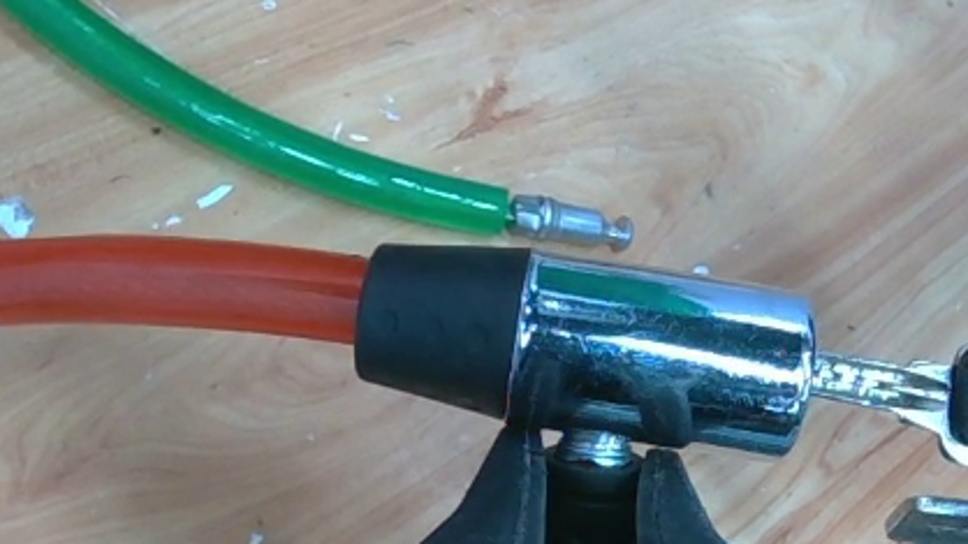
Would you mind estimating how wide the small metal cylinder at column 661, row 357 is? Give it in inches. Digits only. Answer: 0.9
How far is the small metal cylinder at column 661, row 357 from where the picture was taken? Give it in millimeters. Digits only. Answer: 128
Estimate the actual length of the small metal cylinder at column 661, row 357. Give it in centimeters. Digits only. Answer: 3.7
